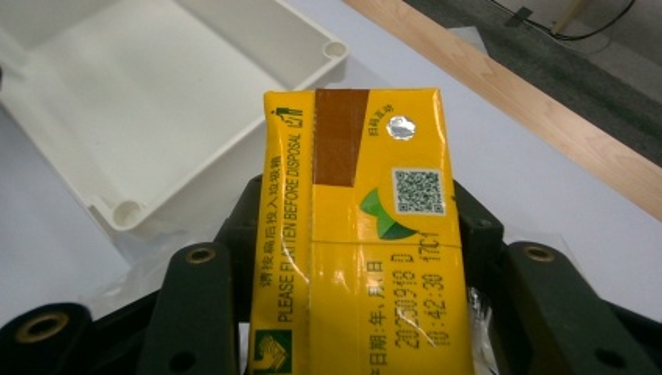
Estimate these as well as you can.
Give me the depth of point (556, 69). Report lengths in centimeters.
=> About 118.7 centimeters
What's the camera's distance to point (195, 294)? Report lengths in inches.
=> About 2.3 inches
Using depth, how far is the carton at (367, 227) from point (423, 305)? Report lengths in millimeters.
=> About 19 millimeters
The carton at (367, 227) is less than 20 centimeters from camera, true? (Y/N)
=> Y
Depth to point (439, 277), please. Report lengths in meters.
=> About 0.070 meters
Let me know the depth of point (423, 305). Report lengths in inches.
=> About 2.7 inches
